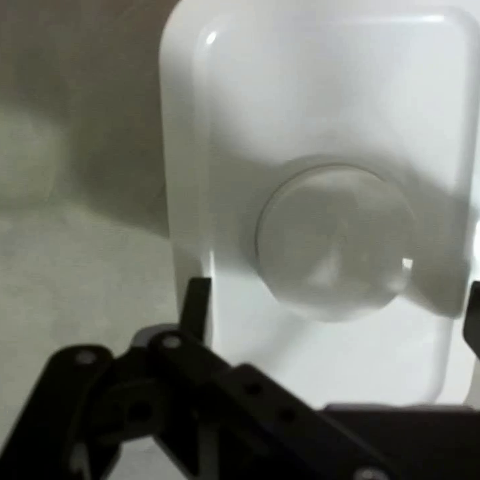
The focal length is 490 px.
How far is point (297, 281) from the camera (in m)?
0.165
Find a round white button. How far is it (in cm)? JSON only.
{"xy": [336, 224], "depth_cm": 16.0}
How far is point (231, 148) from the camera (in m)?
0.161
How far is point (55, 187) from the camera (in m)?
0.314
